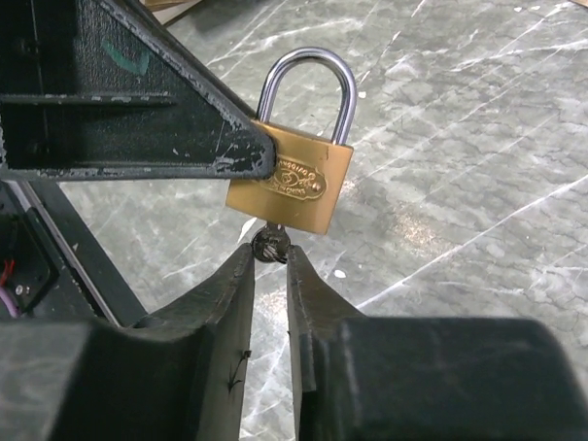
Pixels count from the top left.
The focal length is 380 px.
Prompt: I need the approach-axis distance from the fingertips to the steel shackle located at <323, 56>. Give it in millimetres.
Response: approx. 31 millimetres

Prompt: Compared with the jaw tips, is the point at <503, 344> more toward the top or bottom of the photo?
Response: bottom

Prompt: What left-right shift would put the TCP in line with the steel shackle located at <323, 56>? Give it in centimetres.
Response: 1.7 centimetres to the right

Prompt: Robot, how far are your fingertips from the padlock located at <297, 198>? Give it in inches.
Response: approx. 1.3 inches

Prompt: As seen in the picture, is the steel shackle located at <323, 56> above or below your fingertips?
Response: above

